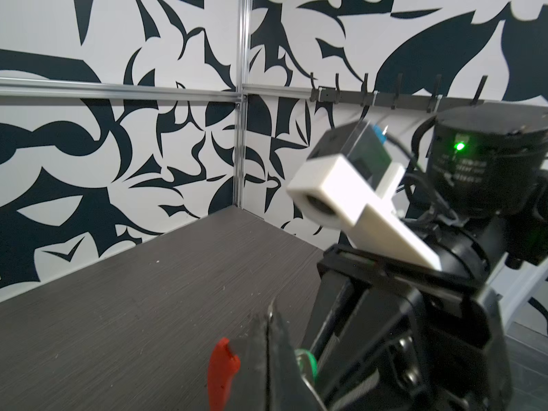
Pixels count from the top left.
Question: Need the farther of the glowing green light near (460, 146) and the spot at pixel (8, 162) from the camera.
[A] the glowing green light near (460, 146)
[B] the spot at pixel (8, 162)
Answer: [B]

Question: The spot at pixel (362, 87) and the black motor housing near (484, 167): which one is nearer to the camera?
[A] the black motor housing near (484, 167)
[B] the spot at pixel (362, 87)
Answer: [A]

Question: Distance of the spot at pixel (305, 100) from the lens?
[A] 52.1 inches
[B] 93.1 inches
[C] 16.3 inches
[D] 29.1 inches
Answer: [D]

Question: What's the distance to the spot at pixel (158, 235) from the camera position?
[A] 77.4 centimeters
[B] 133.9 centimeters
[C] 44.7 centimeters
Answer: [A]

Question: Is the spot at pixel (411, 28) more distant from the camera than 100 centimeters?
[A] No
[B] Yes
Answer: [A]

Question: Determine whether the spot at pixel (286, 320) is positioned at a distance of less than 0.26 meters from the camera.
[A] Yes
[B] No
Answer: [B]

